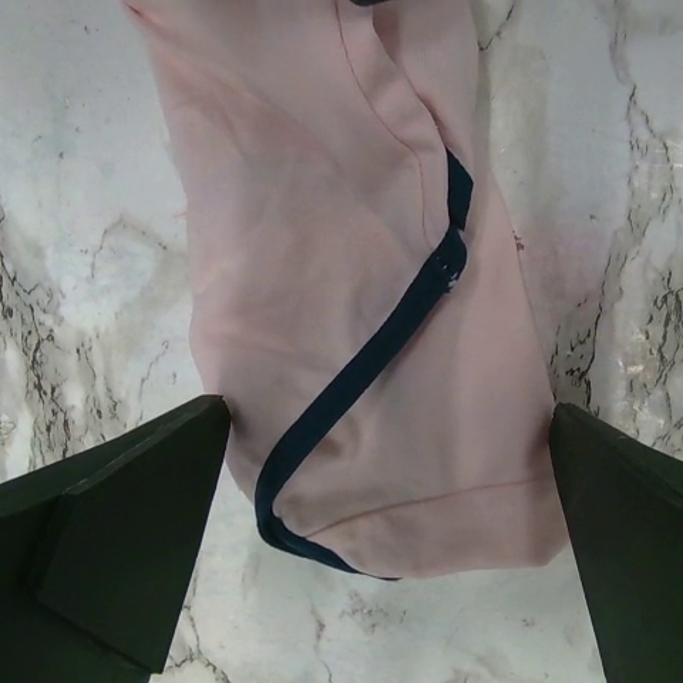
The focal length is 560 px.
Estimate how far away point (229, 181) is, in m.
0.147
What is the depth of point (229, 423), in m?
0.153
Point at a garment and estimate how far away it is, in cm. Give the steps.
Location: (363, 333)
Endpoints: (194, 308), (513, 249)
Size in pixels = √((513 - 194)² + (308 - 249)²) = 324 px
True size ≈ 8.9 cm
Distance = focal length · true size / size in pixels = 560 · 8.9 / 324 = 15.4 cm
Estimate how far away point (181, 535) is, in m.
0.121
